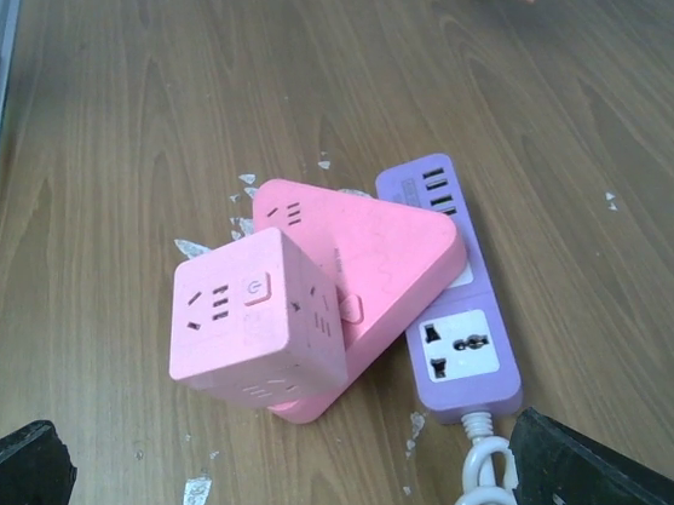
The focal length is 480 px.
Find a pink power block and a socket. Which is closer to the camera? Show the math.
Pink power block: at (255, 317), depth ≈ 19.0 cm
Socket: at (352, 235), depth ≈ 26.1 cm
Comparison: 19.0 < 26.1
Closer: pink power block
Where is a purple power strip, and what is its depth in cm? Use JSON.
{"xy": [465, 368], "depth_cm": 23.5}
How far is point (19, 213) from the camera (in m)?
0.351
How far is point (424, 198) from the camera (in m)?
0.289
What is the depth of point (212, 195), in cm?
34.9
